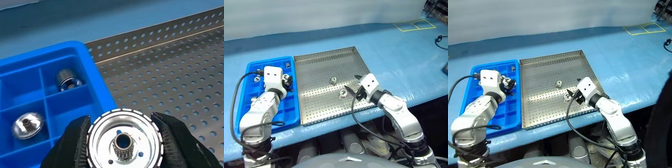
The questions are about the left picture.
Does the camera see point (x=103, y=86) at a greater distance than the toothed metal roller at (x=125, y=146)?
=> yes
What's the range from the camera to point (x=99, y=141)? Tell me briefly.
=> That's 8.8 cm.
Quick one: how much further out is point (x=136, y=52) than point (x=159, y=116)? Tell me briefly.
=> Point (x=136, y=52) sits 25.0 cm further back.
